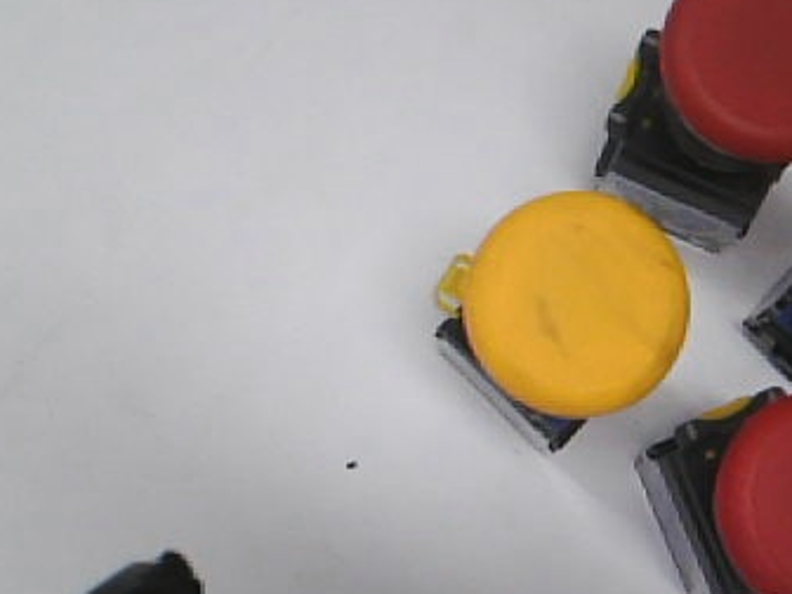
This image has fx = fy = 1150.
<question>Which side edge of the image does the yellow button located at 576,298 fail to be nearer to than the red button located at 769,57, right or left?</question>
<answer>Right.</answer>
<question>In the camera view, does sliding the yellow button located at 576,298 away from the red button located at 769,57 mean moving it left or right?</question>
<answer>Left.</answer>
